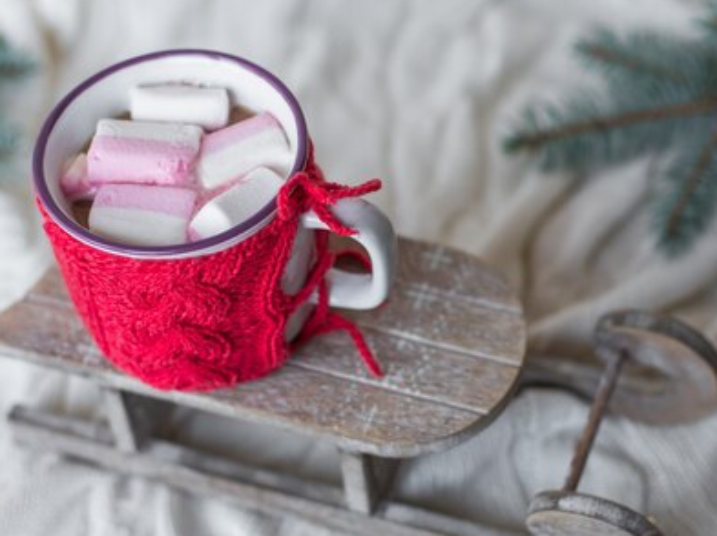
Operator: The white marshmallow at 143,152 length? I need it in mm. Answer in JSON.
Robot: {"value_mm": 33}
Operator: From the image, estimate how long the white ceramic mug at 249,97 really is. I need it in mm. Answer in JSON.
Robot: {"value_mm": 113}
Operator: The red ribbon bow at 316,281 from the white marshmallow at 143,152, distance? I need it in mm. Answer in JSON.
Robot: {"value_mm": 67}
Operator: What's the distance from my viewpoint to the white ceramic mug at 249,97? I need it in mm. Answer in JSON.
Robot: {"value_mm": 550}
